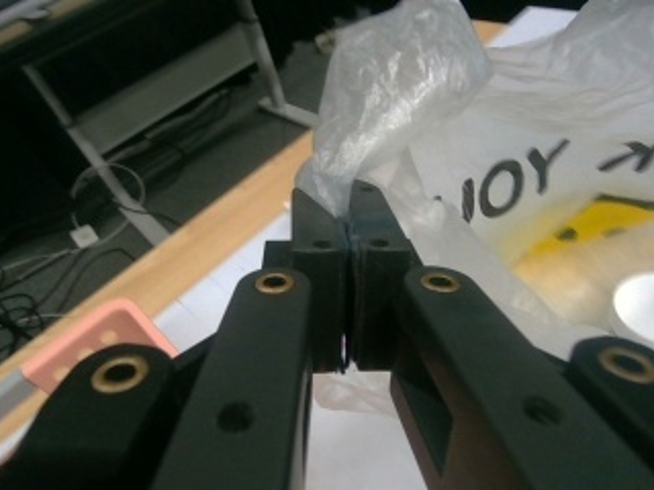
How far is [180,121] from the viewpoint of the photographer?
199.4 cm

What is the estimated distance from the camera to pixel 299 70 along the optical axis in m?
2.08

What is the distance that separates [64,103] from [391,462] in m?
1.48

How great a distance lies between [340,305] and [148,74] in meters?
1.63

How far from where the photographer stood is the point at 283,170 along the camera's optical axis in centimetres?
46.4

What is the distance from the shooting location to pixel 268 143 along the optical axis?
1714 mm

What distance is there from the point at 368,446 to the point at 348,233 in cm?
18.3

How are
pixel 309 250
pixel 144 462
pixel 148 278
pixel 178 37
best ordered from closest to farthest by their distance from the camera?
pixel 144 462
pixel 309 250
pixel 148 278
pixel 178 37

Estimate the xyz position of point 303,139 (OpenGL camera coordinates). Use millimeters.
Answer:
(-27, 118, -498)

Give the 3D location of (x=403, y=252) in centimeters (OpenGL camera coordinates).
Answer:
(1.5, -0.1, -8.8)

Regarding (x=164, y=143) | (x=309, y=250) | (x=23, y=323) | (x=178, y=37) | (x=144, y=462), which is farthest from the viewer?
(x=164, y=143)

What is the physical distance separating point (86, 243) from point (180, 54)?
0.75 m

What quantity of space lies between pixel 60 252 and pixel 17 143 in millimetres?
398

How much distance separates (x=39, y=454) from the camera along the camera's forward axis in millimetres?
46

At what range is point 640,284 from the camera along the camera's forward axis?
0.821ft

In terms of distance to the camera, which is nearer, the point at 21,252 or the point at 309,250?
the point at 309,250

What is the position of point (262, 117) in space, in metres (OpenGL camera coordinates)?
(-0.273, 0.539, -1.856)

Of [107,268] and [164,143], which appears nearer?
[107,268]

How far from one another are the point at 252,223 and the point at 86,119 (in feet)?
4.15

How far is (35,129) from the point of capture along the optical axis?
4.340 feet

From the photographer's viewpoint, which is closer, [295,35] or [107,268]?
[107,268]

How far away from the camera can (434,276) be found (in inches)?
3.27

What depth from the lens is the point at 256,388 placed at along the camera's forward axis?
0.182ft
